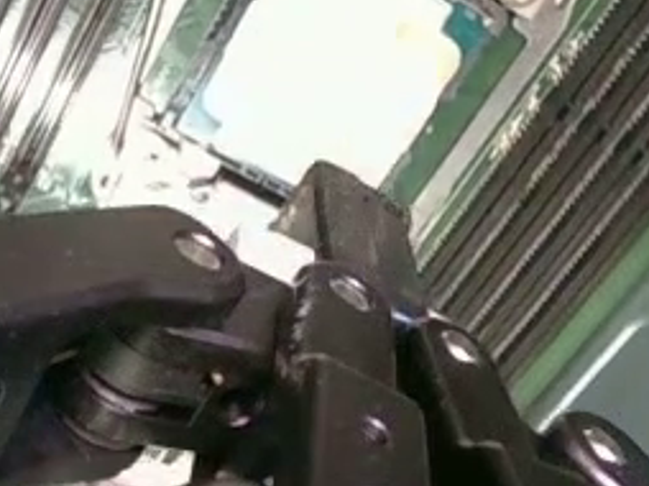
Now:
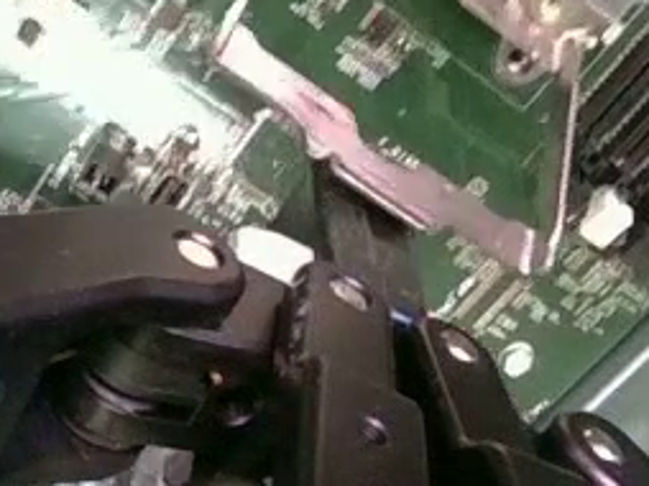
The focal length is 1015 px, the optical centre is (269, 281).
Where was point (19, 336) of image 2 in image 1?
on the gripper
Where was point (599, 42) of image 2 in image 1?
hidden
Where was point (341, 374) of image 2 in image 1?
on the gripper
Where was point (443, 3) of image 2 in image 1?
hidden
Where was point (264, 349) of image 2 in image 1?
on the gripper
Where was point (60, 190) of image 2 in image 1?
out of view
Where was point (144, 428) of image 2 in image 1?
on the gripper
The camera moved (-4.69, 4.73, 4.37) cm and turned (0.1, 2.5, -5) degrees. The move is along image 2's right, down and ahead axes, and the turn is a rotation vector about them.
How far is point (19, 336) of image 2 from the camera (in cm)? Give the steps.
Same point in image 1: it moves with the camera, so can't triangulate
Estimated depth ≈ 9.1 cm
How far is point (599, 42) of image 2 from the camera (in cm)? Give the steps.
Same point in image 1: hidden, so can't triangulate
Estimated depth ≈ 19.8 cm
